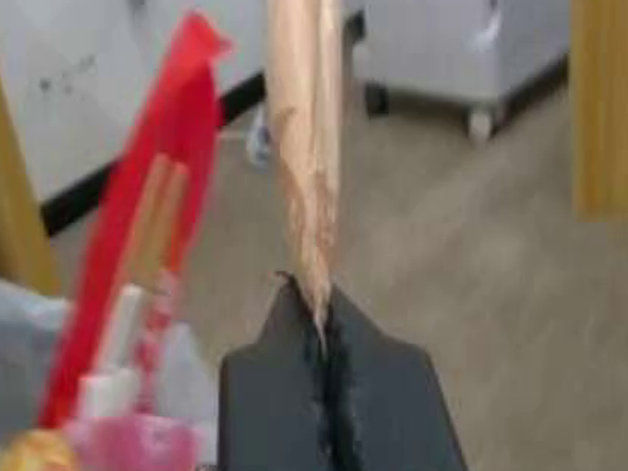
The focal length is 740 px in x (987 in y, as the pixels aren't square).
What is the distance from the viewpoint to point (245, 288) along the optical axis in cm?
104.9

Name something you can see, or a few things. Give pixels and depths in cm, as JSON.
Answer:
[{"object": "stick", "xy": [304, 61], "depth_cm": 13.1}]

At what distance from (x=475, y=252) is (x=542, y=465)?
1.115 feet

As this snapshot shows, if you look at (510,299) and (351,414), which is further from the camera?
(510,299)

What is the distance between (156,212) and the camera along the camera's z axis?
0.23 meters

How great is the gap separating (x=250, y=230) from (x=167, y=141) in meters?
0.97

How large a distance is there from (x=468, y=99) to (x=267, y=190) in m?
0.35

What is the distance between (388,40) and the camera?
4.446ft

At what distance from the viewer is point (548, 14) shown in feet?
4.16

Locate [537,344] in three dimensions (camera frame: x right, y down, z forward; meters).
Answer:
(0.243, 0.091, 0.825)

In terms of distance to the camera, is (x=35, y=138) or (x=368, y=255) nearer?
(x=368, y=255)

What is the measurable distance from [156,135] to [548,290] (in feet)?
2.46

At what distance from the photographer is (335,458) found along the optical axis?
10.6 cm

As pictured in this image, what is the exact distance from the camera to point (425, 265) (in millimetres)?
999

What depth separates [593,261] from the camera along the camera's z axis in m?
0.93

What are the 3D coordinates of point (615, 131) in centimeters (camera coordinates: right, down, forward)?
(36.8, -9.4, 95.7)

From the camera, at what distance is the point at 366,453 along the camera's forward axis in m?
0.10
